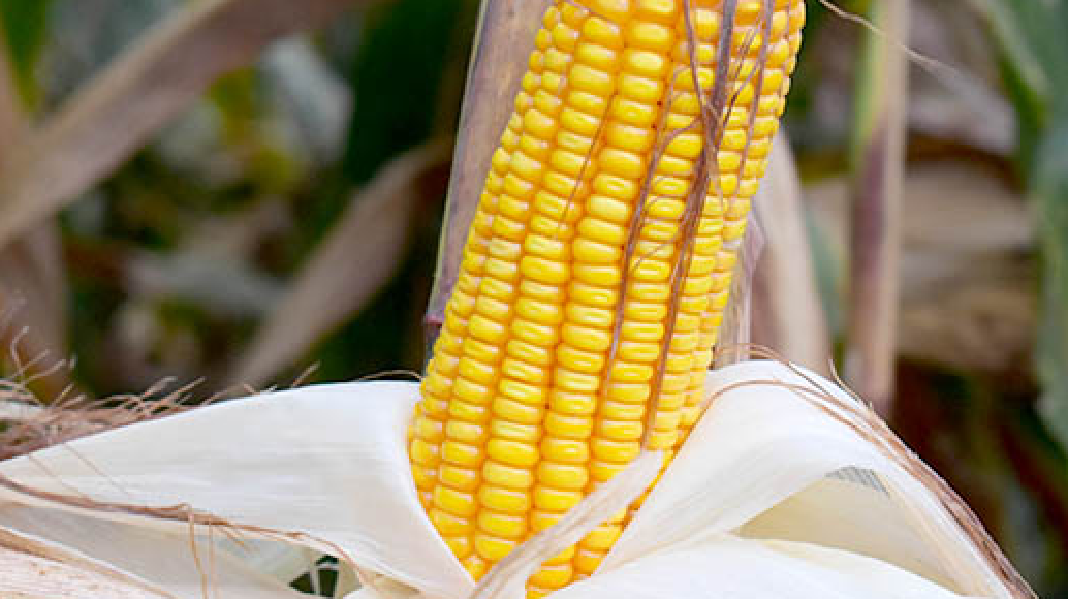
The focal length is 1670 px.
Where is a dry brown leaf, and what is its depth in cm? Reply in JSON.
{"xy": [234, 34], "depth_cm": 61.6}
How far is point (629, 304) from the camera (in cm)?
36.9
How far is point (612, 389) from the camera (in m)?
0.374
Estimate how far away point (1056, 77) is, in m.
0.588
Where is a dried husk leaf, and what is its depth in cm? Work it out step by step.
Pixel: (798, 457)
Edge pixels: (682, 449), (1025, 585)
Size in the image = √((1025 - 682)² + (585 - 449)²) = 369 px
Real size ≈ 8.4 cm
Depth = focal length × real size / size in the image = 1670 × 8.4 / 369 = 38.0 cm
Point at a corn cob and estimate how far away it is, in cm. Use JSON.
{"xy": [608, 228], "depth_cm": 36.7}
